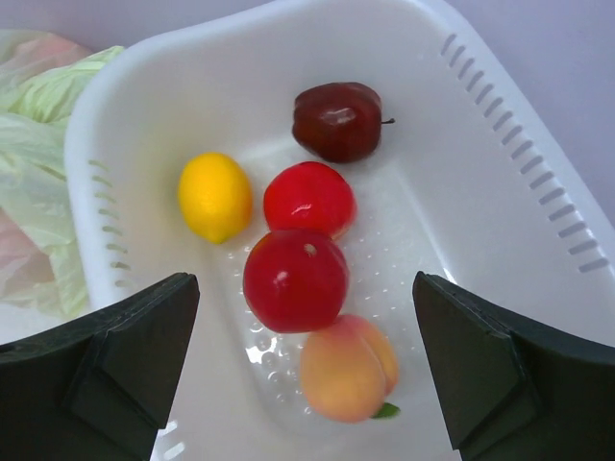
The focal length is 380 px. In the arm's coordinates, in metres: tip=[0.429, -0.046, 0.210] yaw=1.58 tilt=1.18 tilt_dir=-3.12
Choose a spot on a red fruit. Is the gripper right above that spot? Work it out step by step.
Red fruit: at (295, 279)
Where the gripper would land: (301, 303)
Offset right in the image ≈ -0.004 m
Offset up in the image ≈ 0.014 m
Image right, in the arm's axes = (cos(yaw), sin(yaw)) = (cos(1.58), sin(1.58)) = (-0.009, 1.000)
Image up, in the arm's axes = (-sin(yaw), cos(yaw)) = (-1.000, -0.009)
Move = offset right × image right + offset up × image up = -0.004 × (-0.009, 1.000) + 0.014 × (-1.000, -0.009) = (-0.014, -0.004) m
New position = tip + move = (0.429, -0.046) + (-0.014, -0.004) = (0.415, -0.050) m
Length of the move = √((-0.014)² + (-0.004)²) = 0.015 m
Lined up (within 0.02 m)? 0.015 < 0.02, so yes
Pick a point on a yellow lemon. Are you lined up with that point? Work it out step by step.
Yellow lemon: at (215, 196)
Where the gripper would land: (301, 303)
Offset right in the image ≈ -0.075 m
Offset up in the image ≈ 0.098 m
Image right, in the arm's axes = (cos(yaw), sin(yaw)) = (cos(1.58), sin(1.58)) = (-0.009, 1.000)
Image up, in the arm's axes = (-sin(yaw), cos(yaw)) = (-1.000, -0.009)
Move = offset right × image right + offset up × image up = -0.075 × (-0.009, 1.000) + 0.098 × (-1.000, -0.009) = (-0.097, -0.076) m
New position = tip + move = (0.429, -0.046) + (-0.097, -0.076) = (0.332, -0.122) m
Length of the move = √((-0.097)² + (-0.076)²) = 0.123 m
Lined up (within 0.02 m)? 0.123 ≥ 0.02, so no
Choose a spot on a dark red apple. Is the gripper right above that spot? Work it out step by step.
Dark red apple: at (336, 120)
Where the gripper would land: (301, 303)
Offset right in the image ≈ 0.029 m
Offset up in the image ≈ 0.164 m
Image right, in the arm's axes = (cos(yaw), sin(yaw)) = (cos(1.58), sin(1.58)) = (-0.009, 1.000)
Image up, in the arm's axes = (-sin(yaw), cos(yaw)) = (-1.000, -0.009)
Move = offset right × image right + offset up × image up = 0.029 × (-0.009, 1.000) + 0.164 × (-1.000, -0.009) = (-0.164, 0.028) m
New position = tip + move = (0.429, -0.046) + (-0.164, 0.028) = (0.265, -0.018) m
Length of the move = √((-0.164)² + 0.028²) = 0.166 m
Lined up (within 0.02 m)? 0.166 ≥ 0.02, so no
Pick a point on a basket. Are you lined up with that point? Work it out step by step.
Basket: at (538, 144)
Where the gripper would land: (301, 303)
Offset right in the image ≈ 0.148 m
Offset up in the image ≈ 0.097 m
Image right, in the arm's axes = (cos(yaw), sin(yaw)) = (cos(1.58), sin(1.58)) = (-0.009, 1.000)
Image up, in the arm's axes = (-sin(yaw), cos(yaw)) = (-1.000, -0.009)
Move = offset right × image right + offset up × image up = 0.148 × (-0.009, 1.000) + 0.097 × (-1.000, -0.009) = (-0.098, 0.147) m
New position = tip + move = (0.429, -0.046) + (-0.098, 0.147) = (0.331, 0.101) m
Length of the move = √((-0.098)² + 0.147²) = 0.177 m
Lined up (within 0.02 m)? 0.177 ≥ 0.02, so no
